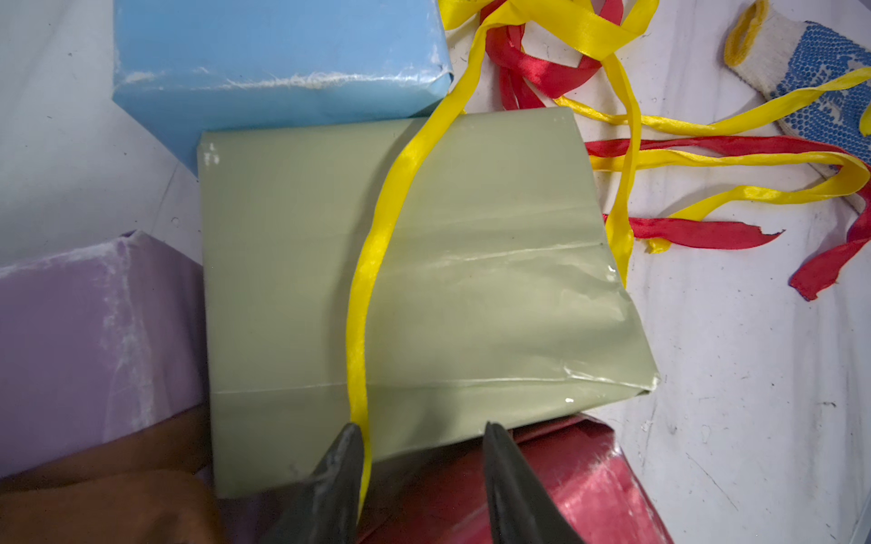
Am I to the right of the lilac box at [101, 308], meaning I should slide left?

yes

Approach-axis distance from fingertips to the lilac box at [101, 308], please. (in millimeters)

About 19 mm, forward only.

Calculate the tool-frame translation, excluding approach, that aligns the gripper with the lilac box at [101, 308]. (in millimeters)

Shift 104 mm to the left and 33 mm up.

